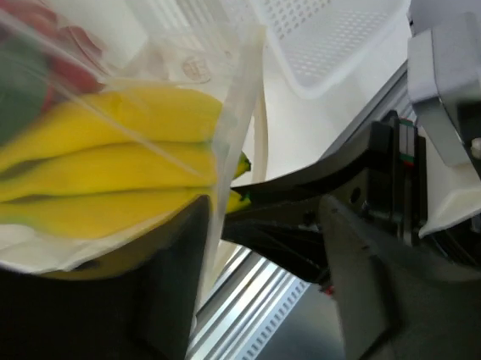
**Down or up: in the picture, where is the white perforated tray located at (339, 21) compared with the bananas located at (110, 157)?**
up

**In this view, is the white perforated tray located at (339, 21) located to the left of the fingertips?**
No

**If the gripper wants to line up with the bananas located at (110, 157), which way should it move laterally?**
left

**When the bananas located at (110, 157) is the comparison point, does the white perforated tray located at (339, 21) sit farther from the camera or closer to it?**
farther

